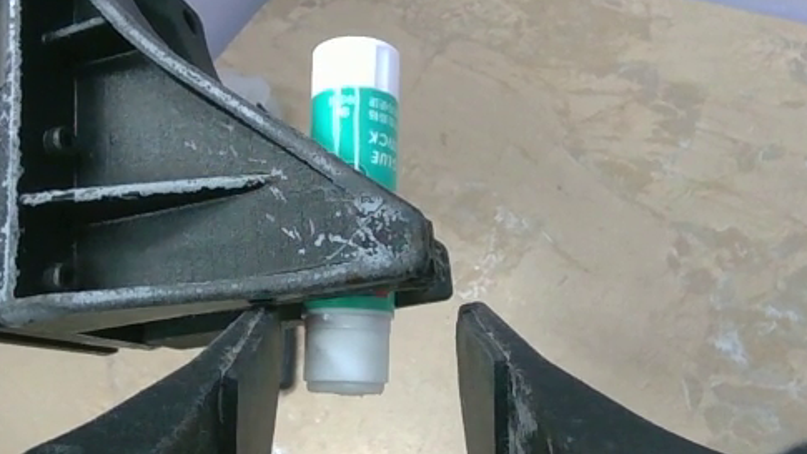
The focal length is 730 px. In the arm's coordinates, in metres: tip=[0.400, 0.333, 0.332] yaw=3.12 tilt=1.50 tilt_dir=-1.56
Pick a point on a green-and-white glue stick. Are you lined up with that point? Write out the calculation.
Green-and-white glue stick: pixel (355, 77)
Spot straight below the gripper: (366, 368)
Offset right in the image ≈ 0.009 m
Offset up in the image ≈ 0.052 m
Image right, in the arm's axes = (cos(yaw), sin(yaw)) = (cos(3.12), sin(3.12)) = (-1.000, 0.022)
Image up, in the arm's axes = (-sin(yaw), cos(yaw)) = (-0.022, -1.000)
Move = offset right × image right + offset up × image up = 0.009 × (-1.000, 0.022) + 0.052 × (-0.022, -1.000) = (-0.010, -0.052) m
New position = tip + move = (0.400, 0.333) + (-0.010, -0.052) = (0.390, 0.281) m
Distance to move = √((-0.010)² + (-0.052)²) = 0.053 m
Lined up (within 0.02 m)? 0.053 ≥ 0.02, so no
